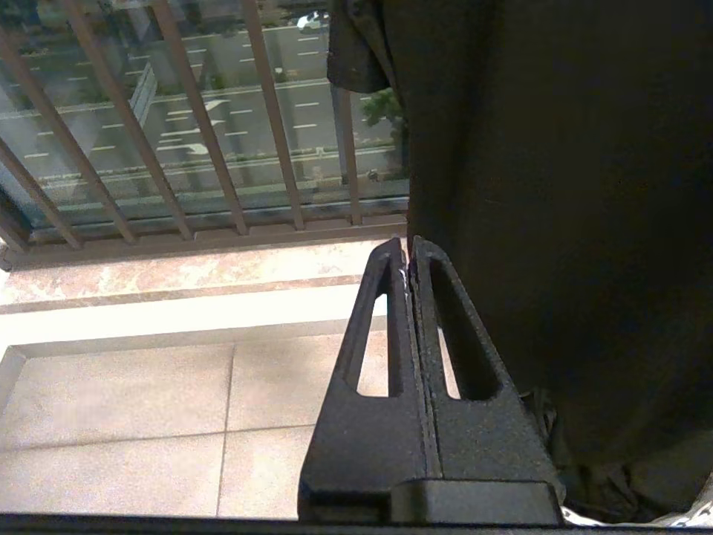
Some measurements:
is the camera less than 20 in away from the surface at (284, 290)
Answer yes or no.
No.
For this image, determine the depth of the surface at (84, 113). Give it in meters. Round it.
0.86 m.
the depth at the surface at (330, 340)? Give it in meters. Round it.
1.26 m.
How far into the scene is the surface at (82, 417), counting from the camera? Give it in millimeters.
1180 mm.
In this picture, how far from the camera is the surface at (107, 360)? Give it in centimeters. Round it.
127 cm.
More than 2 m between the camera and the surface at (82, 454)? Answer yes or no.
No.
